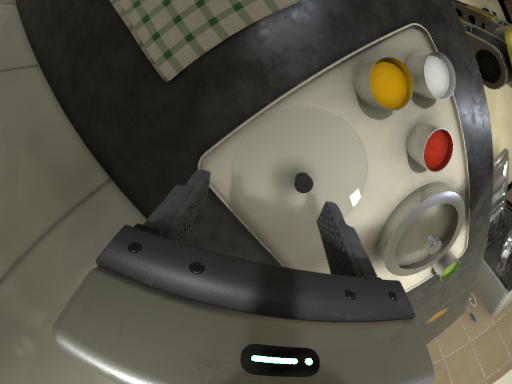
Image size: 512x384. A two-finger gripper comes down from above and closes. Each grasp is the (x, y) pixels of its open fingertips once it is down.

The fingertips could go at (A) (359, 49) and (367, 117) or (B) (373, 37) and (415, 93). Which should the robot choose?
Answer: A

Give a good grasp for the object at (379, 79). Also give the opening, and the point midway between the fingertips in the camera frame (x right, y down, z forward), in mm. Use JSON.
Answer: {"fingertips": [[373, 50], [379, 116]], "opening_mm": 81, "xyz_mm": [143, -128, 195]}

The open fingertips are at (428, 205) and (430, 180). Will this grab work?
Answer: Yes

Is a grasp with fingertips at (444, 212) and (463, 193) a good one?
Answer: Yes

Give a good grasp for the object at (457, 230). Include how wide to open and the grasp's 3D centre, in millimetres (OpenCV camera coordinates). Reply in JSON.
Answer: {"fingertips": [[381, 267], [398, 253]], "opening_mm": 43, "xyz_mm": [250, 129, 322]}

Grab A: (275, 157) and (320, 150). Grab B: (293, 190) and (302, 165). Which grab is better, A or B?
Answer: B

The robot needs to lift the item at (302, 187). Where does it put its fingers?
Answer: [[285, 184], [318, 174]]

